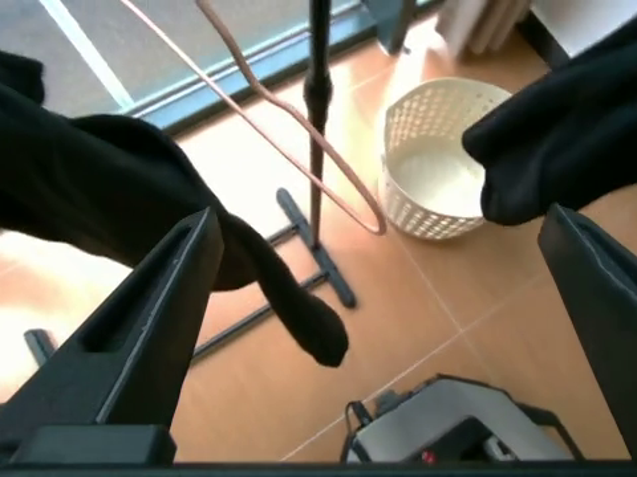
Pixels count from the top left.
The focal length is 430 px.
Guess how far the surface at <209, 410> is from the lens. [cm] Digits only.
118.2
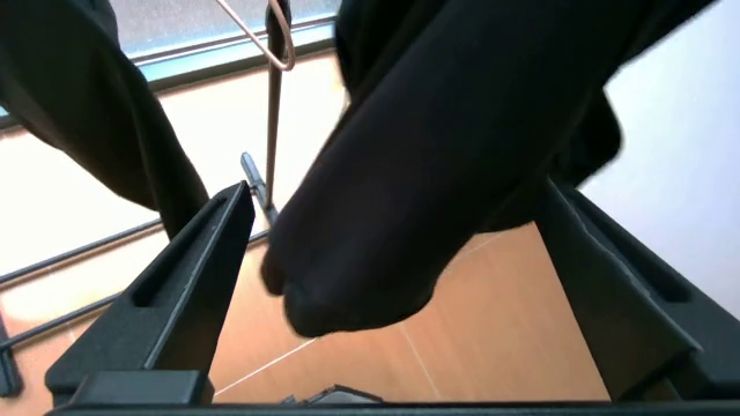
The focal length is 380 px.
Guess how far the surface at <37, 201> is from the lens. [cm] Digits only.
109.2
